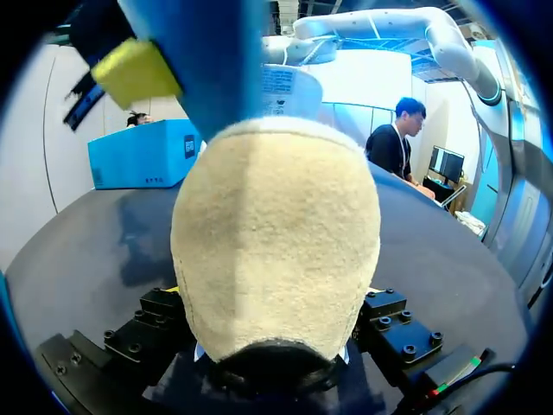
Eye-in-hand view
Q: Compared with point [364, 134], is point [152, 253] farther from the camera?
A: no
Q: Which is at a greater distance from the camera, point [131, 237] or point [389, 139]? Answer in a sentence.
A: Of point [131, 237] and point [389, 139], the more distant from the viewpoint is point [389, 139].
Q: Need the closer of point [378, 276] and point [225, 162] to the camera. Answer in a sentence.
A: Comparing how far point [378, 276] and point [225, 162] are from the camera, the nearer is point [225, 162].
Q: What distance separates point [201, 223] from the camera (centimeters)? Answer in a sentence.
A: Judging by eye, point [201, 223] is 4.6 centimeters from the camera.
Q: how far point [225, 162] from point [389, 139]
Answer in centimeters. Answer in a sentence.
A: Measured point to point, point [225, 162] and point [389, 139] are 125.9 centimeters apart.
